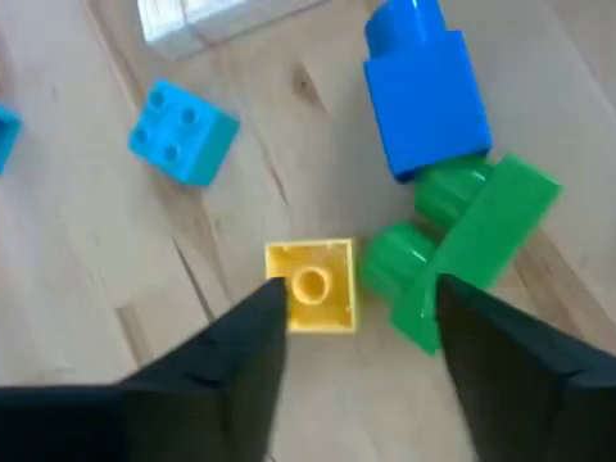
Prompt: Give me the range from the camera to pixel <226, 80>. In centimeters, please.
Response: 18.4 centimeters

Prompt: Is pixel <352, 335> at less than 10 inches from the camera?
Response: yes

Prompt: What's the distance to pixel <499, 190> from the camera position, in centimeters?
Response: 12.0 centimeters

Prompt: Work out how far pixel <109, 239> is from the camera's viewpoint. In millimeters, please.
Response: 202 millimeters

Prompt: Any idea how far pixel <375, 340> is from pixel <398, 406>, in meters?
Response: 0.026 meters

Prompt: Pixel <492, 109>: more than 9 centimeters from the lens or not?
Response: yes

